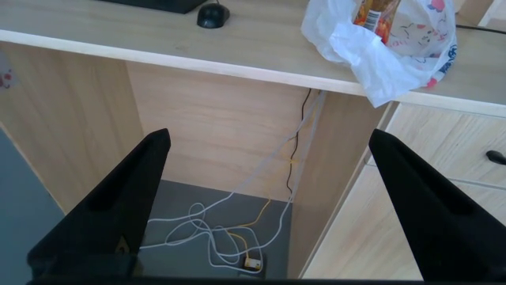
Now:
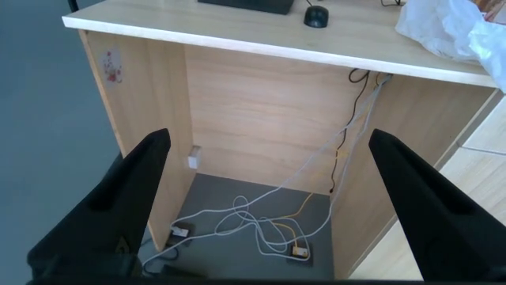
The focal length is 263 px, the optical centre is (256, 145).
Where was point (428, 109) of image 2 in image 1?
[350, 118]
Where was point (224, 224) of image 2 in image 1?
[175, 233]
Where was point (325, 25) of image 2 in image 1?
[220, 26]
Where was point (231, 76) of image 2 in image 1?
[173, 79]
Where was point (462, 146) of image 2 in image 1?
[367, 164]
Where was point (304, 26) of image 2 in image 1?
[195, 26]
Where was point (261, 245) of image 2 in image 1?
[212, 256]
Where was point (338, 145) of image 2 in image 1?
[292, 150]
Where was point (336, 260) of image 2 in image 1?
[288, 274]
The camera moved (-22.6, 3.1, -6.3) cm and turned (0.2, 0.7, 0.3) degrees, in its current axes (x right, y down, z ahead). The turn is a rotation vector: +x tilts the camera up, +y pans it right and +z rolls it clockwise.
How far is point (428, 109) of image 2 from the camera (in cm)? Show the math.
In image 1: (350, 118)
Lens distortion: small
With the camera's turn undone = (350, 118) rotated by (-0.2, -0.7, -0.3) degrees = (346, 119)
Disparity in x = 346 - 428 = -82 px
Pixels from centre = 346 - 256 = 90 px
Depth = (focal length · move right - pixels from centre · move ahead) / disparity = (263 · (-22.6) - 90 · (-6.3)) / (-82) = (-5943.8 - (-567)) / (-82) = -5376.8 / (-82) = 65.6 cm
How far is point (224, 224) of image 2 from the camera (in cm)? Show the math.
In image 1: (175, 233)
Lens distortion: small
With the camera's turn undone = (175, 233) rotated by (-0.2, -0.7, -0.3) degrees = (172, 235)
Disparity in x = 172 - 224 = -52 px
Pixels from centre = 172 - 256 = -84 px
Depth = (focal length · move right - pixels from centre · move ahead) / disparity = (263 · (-22.6) - (-84) · (-6.3)) / (-52) = (-5943.8 - 529.2) / (-52) = -6473 / (-52) = 124.5 cm
